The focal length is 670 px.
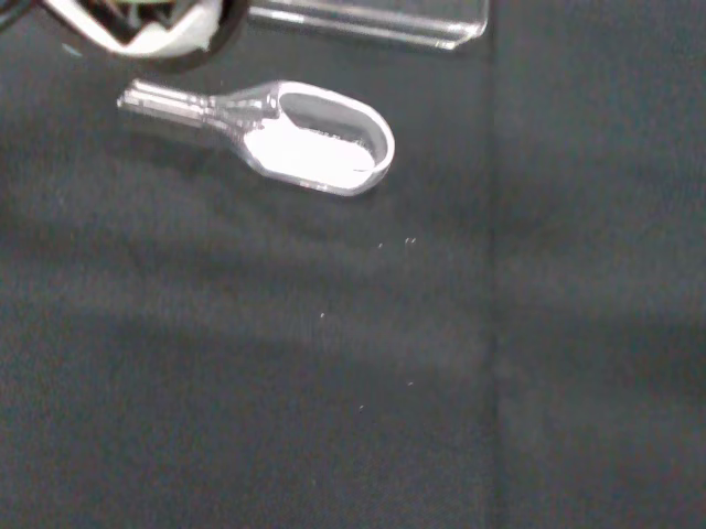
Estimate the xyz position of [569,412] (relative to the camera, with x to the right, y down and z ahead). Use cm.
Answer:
(6.7, 4.7, 21.4)

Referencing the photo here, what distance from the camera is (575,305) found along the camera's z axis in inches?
9.31

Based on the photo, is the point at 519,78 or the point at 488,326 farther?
the point at 519,78

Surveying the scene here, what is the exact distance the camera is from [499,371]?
220mm

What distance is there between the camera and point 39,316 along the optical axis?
0.705ft

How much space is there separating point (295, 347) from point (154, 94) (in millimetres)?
123

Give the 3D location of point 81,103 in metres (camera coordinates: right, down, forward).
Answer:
(-0.107, -0.064, 0.265)

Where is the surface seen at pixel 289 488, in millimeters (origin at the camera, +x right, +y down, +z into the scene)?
(-19, 64, 193)

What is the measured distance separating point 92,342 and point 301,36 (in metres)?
0.16

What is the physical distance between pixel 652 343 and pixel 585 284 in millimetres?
29

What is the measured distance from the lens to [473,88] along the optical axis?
0.958 feet

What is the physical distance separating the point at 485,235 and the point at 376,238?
4.1cm

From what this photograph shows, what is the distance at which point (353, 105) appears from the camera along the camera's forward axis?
24.7 cm

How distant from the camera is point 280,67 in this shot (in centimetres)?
28.8

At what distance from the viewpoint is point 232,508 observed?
189 mm

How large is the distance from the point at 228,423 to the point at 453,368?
7.3 cm

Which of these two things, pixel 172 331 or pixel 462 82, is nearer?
pixel 172 331

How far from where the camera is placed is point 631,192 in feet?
0.88

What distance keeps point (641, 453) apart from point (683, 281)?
0.234ft

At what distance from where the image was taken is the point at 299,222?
0.24 metres

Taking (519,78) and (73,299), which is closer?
(73,299)
